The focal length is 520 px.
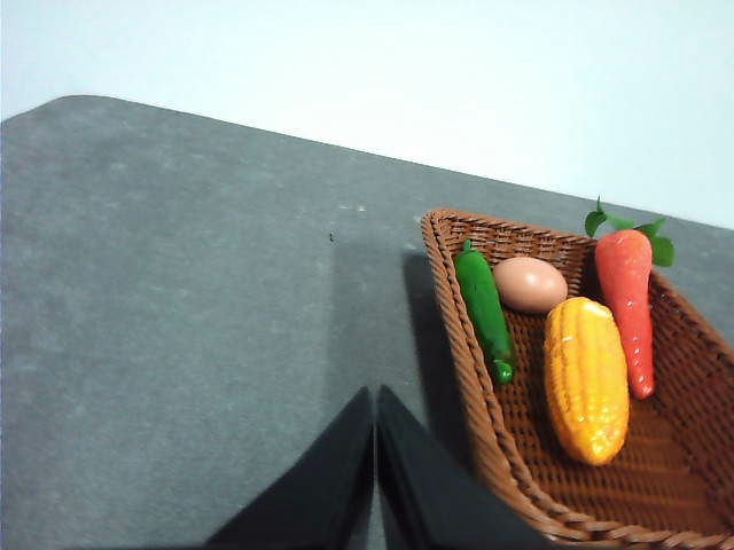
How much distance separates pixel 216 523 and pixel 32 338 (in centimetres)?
15.8

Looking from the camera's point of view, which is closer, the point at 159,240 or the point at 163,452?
the point at 163,452

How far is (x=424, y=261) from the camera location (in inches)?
19.29

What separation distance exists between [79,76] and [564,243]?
0.632m

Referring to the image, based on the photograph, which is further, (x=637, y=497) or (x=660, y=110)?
(x=660, y=110)

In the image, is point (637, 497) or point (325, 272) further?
point (325, 272)

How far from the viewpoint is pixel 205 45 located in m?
0.662

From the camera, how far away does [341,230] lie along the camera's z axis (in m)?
0.506

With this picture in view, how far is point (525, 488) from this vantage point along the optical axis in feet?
0.665

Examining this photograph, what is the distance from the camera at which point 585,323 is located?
0.332 meters

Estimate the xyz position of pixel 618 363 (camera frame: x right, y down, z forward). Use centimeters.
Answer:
(14.3, 5.2, 30.7)

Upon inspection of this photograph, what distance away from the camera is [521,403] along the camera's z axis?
0.327 m

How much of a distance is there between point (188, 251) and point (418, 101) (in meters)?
0.424

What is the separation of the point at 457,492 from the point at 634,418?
31.1 cm

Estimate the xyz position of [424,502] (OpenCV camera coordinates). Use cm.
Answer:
(0.7, 3.3, 7.5)

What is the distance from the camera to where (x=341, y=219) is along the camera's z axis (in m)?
0.530

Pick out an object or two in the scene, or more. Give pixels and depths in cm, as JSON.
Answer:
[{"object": "carrot", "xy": [630, 311], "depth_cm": 38.4}, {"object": "tan egg", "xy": [530, 285], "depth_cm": 39.9}, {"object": "green pepper", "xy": [484, 311], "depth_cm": 35.8}, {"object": "corn", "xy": [585, 379], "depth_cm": 28.8}, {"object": "basket", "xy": [474, 386], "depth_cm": 24.6}]

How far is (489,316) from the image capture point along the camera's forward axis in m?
0.354
